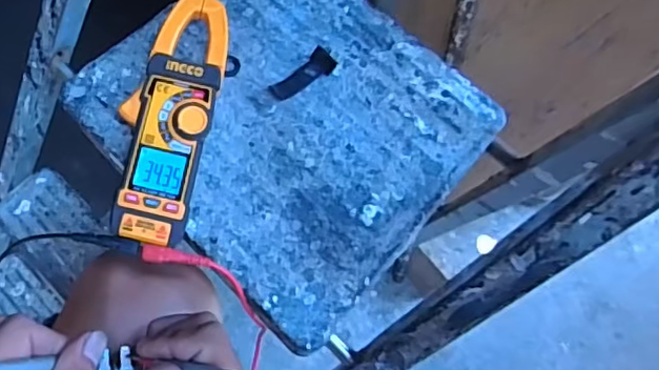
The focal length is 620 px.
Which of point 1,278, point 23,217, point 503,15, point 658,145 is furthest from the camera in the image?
point 503,15

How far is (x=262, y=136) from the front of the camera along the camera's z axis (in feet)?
1.542

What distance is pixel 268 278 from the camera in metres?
0.440

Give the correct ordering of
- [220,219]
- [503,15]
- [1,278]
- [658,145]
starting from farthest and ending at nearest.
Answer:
[503,15], [1,278], [220,219], [658,145]

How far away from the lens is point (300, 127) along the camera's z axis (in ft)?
1.576

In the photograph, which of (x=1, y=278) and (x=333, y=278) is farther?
(x=1, y=278)

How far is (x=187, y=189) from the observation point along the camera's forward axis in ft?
1.386

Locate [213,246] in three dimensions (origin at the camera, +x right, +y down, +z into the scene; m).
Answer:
(-0.082, 0.043, 0.436)

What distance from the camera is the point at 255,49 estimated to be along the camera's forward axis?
1.613 feet

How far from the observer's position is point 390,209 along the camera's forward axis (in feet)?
1.570

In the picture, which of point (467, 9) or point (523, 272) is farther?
point (467, 9)

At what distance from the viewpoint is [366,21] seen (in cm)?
52.6

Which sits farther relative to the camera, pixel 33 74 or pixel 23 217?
pixel 23 217

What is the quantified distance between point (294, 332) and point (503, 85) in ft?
2.181

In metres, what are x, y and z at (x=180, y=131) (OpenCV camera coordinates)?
(-0.104, -0.037, 0.420)

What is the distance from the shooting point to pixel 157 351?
14.35 inches

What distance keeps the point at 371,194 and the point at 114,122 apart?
0.648 feet

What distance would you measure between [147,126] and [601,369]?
1.504 meters

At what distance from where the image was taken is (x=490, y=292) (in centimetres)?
34.1

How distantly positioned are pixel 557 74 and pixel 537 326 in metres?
0.884

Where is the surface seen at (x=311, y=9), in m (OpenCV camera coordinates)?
(-0.017, -0.146, 0.518)

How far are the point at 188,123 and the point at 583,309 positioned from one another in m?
1.482

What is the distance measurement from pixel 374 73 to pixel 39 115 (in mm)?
287
